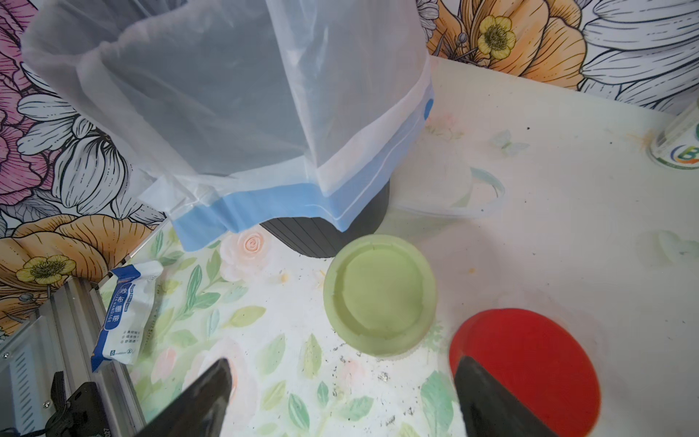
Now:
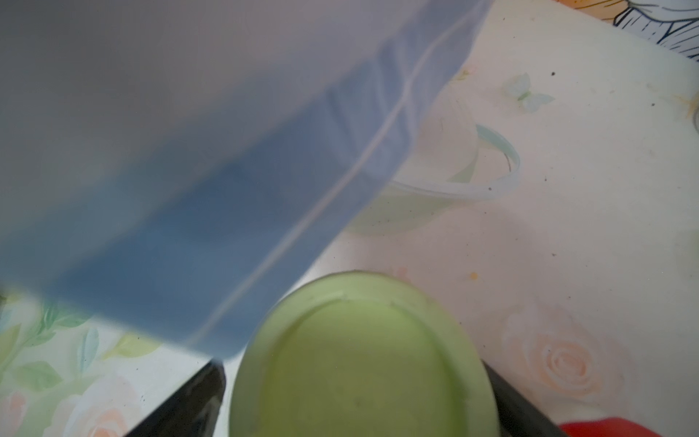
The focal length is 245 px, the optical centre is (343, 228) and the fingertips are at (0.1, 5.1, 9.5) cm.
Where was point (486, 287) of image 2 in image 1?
[481, 278]
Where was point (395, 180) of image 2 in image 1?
[411, 207]
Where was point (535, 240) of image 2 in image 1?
[519, 244]
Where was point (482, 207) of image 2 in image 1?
[477, 223]
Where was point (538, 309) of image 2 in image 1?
[523, 293]
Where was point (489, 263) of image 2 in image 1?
[483, 261]
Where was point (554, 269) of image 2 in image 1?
[535, 264]
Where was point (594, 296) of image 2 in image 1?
[568, 282]
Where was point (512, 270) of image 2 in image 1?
[501, 266]
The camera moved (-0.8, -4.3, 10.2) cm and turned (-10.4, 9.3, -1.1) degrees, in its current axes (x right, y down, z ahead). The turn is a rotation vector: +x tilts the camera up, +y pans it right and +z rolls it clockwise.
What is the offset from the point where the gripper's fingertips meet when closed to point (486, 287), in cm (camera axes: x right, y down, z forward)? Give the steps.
In image 1: (481, 278)
Lens distortion: small
With the camera's turn undone = (481, 278) rotated by (10.4, -9.3, 1.1) degrees = (430, 233)
Shift in x = 430 − 486 = -56 px
Pixels from centre = 430 − 343 = 87 px
Depth = (focal length × move right − pixels from centre × move ahead) ÷ shift = (245 × (-0.8) − 87 × 10.2) ÷ (-56) = (-196 − 887.4) ÷ (-56) = -1083.4 ÷ (-56) = 19.3 cm
Right of the camera ≈ 11.3 cm
Down from the camera ≈ 4.4 cm
Offset = (right, down, depth) − fingertips = (11.3, 4.4, 19.3) − (0.1, 5.1, 9.5) = (11.2, -0.7, 9.8) cm
Between the fingers? no
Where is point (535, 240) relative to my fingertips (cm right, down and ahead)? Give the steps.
In image 1: (519, 244)
Lens distortion: small
With the camera's turn undone = (519, 244) rotated by (10.4, -9.3, 1.1) degrees = (465, 203)
Shift in x = 465 − 535 = -70 px
Pixels from centre = 465 − 343 = 122 px
Depth = (focal length × move right − pixels from centre × move ahead) ÷ shift = (245 × (-0.8) − 122 × 10.2) ÷ (-70) = (-196 − 1244.4) ÷ (-70) = -1440.4 ÷ (-70) = 20.6 cm
Right of the camera = (x − centre x) × depth ÷ focal length = (535 − 343) × 20.6 ÷ 245 = 16.1 cm
Down from the camera = (y − centre y) × depth ÷ focal length = (240 − 228) × 20.6 ÷ 245 = 1.0 cm
Offset = (right, down, depth) − fingertips = (16.1, 1.0, 20.6) − (0.1, 5.1, 9.5) = (16.0, -4.1, 11.1) cm
Between the fingers? no
